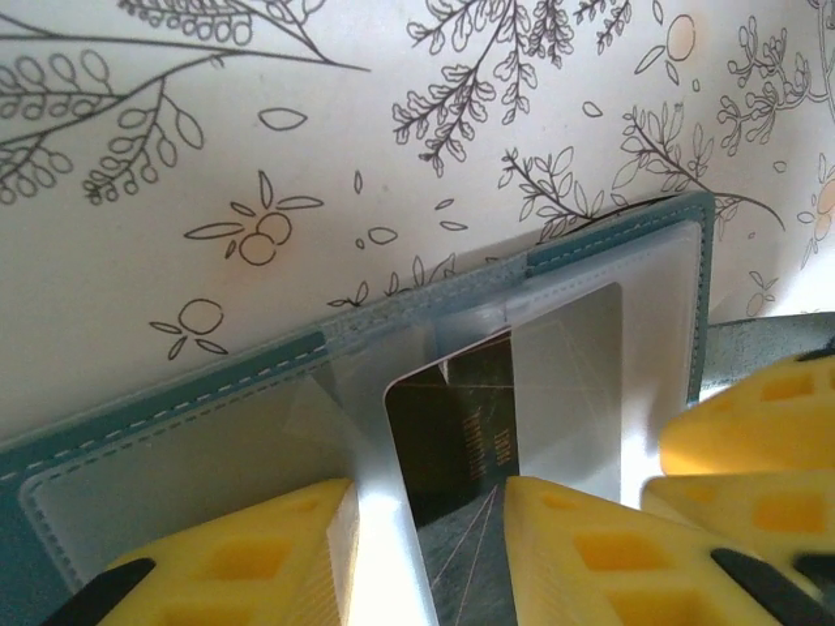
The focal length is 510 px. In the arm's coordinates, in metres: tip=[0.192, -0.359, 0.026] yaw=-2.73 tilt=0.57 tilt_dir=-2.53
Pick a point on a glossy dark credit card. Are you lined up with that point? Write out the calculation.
Glossy dark credit card: at (457, 432)
Where the gripper would land: (414, 481)
Gap right in the picture ≈ 0.011 m
Gap up in the picture ≈ 0.007 m
Picture right, in the arm's axes = (cos(yaw), sin(yaw)) = (cos(-2.73), sin(-2.73)) = (-0.916, -0.400)
Picture up, in the arm's axes = (-sin(yaw), cos(yaw)) = (0.400, -0.916)
Move = gap right × picture right + gap up × picture up = 0.011 × (-0.916, -0.400) + 0.007 × (0.400, -0.916) = (-0.007, -0.011) m
Goal = tip + move = (0.192, -0.359) + (-0.007, -0.011) = (0.185, -0.370) m
Length of the move = √((-0.007)² + (-0.011)²) = 0.013 m
Lined up (within 0.02 m)? 0.013 < 0.02, so yes
